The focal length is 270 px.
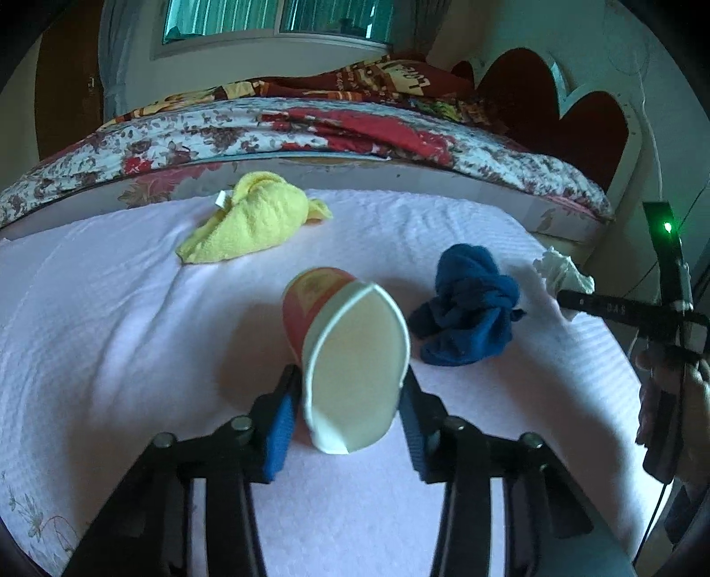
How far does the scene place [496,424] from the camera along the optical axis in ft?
0.46

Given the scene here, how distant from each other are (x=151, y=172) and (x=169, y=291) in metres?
0.26

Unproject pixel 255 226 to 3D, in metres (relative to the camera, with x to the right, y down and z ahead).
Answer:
(-0.076, -0.062, 0.206)

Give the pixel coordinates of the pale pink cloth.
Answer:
(111, 311)

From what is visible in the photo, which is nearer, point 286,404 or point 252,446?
point 252,446

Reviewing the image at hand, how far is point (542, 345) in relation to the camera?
0.627 feet

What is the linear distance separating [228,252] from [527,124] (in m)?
1.38

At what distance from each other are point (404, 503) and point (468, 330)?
0.340 feet

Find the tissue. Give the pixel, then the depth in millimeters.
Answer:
[563, 271], 208 millimeters

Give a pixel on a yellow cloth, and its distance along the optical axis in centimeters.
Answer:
[253, 218], 20.4 centimeters

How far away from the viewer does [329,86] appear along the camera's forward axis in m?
0.99

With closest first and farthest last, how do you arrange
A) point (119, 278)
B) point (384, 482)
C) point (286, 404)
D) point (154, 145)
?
point (286, 404) < point (384, 482) < point (119, 278) < point (154, 145)

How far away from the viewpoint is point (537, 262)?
24.4 cm

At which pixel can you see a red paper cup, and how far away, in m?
(355, 355), 0.105 m

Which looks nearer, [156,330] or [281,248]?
[156,330]

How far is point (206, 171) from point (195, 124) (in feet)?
0.27

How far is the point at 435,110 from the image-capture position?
937 millimetres

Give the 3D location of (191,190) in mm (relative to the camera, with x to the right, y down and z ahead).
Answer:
(-234, -168, 331)

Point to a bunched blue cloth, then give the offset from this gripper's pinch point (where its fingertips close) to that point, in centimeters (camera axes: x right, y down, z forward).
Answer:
(470, 306), offset (7.5, -3.2, 2.4)

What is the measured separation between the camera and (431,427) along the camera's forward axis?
0.08m

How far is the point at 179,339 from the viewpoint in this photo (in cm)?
15.7

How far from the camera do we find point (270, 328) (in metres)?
0.18
